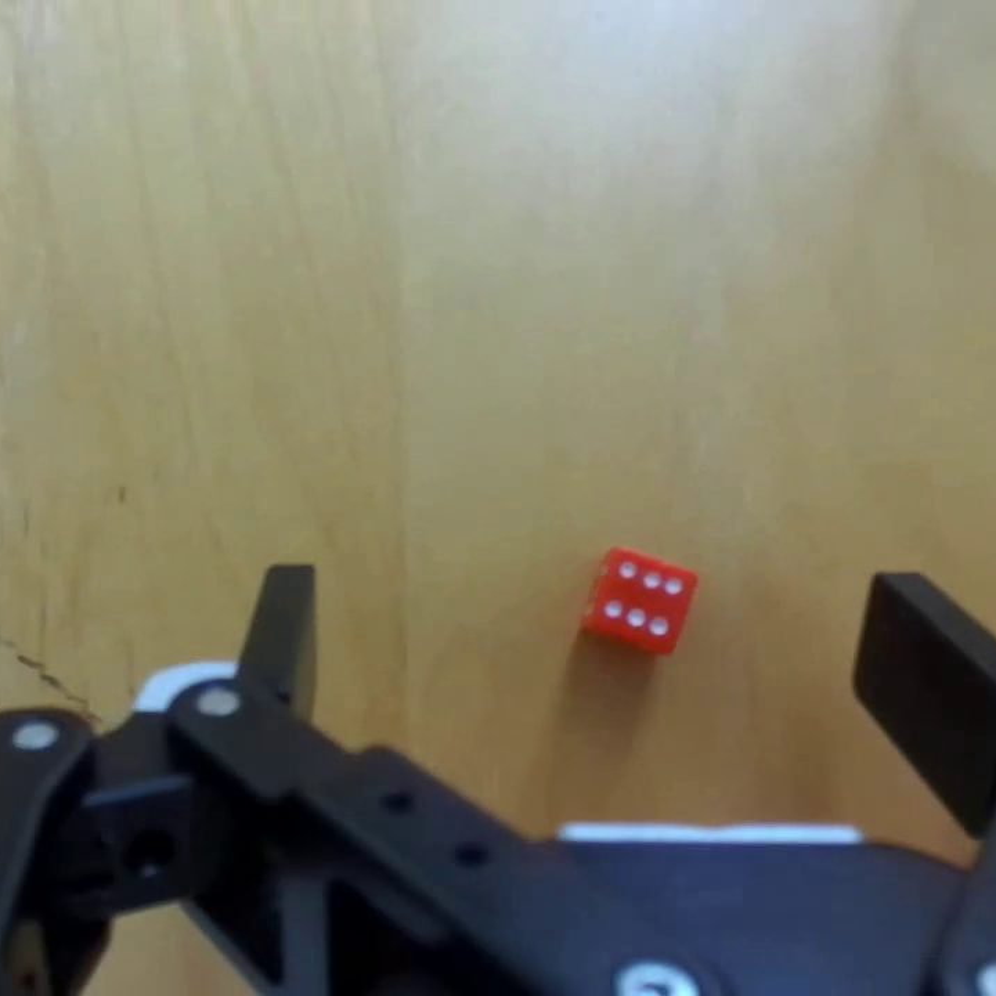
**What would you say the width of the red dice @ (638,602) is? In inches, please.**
0.7

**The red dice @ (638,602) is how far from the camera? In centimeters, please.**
17.3

